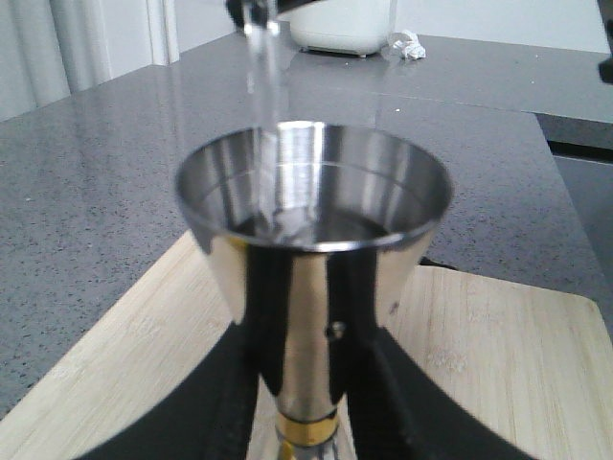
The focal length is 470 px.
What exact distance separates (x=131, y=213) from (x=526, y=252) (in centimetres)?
32.4

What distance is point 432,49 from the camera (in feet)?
3.539

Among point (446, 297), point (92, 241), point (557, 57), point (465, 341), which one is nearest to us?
point (465, 341)

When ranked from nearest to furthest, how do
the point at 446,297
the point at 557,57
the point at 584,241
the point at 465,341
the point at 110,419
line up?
1. the point at 110,419
2. the point at 465,341
3. the point at 446,297
4. the point at 584,241
5. the point at 557,57

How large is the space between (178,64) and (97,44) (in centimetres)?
15.5

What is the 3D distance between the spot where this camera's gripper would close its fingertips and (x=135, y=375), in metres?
0.151

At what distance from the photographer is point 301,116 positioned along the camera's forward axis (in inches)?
25.26

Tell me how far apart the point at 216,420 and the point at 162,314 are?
214 mm

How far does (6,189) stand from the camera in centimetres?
42.0

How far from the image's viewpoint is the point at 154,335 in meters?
0.256

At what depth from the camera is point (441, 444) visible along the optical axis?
0.066 m

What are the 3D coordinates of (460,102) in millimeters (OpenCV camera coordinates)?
(238, -169, 736)

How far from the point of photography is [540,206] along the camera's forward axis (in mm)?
450

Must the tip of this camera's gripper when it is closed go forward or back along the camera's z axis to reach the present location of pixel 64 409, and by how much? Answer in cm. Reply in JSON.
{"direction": "forward", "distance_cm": 9.8}

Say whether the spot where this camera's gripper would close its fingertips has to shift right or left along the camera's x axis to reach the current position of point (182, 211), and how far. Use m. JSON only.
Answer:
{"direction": "left", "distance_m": 0.019}

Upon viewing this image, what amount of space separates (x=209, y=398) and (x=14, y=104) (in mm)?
622

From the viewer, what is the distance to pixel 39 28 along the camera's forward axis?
1.928ft

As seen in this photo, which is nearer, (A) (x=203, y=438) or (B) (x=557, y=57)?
(A) (x=203, y=438)

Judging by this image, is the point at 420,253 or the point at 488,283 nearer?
the point at 420,253

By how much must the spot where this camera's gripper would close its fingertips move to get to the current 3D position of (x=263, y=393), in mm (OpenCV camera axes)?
(-19, 50, 101)

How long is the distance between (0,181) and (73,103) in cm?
23.0

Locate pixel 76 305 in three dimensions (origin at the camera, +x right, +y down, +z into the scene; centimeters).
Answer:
(-14.4, 5.9, 29.8)

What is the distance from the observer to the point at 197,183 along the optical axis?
0.088 meters

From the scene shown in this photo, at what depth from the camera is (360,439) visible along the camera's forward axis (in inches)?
3.90

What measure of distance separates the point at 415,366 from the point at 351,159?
0.044 meters

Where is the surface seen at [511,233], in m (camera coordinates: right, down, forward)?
(0.175, 0.019, 0.405)
